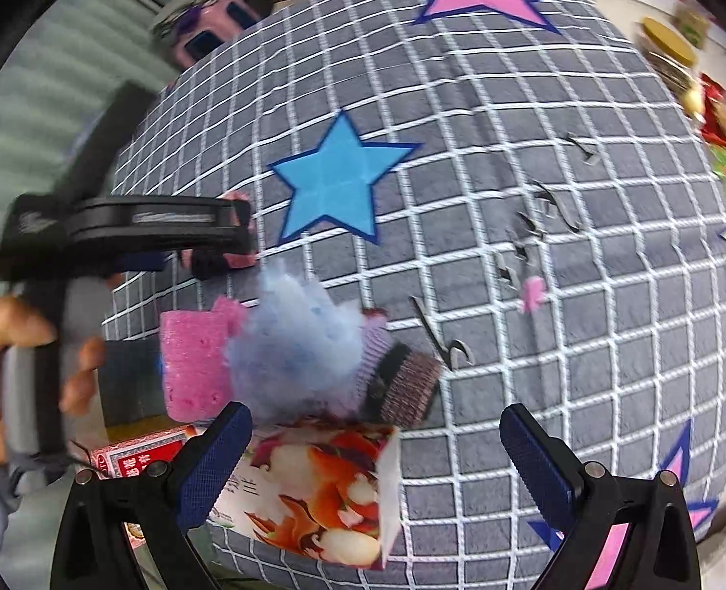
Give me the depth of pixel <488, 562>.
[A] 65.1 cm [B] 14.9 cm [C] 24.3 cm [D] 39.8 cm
B

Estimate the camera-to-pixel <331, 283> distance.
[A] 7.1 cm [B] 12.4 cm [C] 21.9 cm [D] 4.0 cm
C

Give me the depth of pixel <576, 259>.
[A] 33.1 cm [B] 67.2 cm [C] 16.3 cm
C

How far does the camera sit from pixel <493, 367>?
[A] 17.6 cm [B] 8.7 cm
A

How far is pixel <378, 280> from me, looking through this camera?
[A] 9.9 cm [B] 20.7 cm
B

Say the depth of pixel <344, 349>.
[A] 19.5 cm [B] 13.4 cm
B

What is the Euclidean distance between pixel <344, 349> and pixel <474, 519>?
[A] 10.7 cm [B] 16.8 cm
B

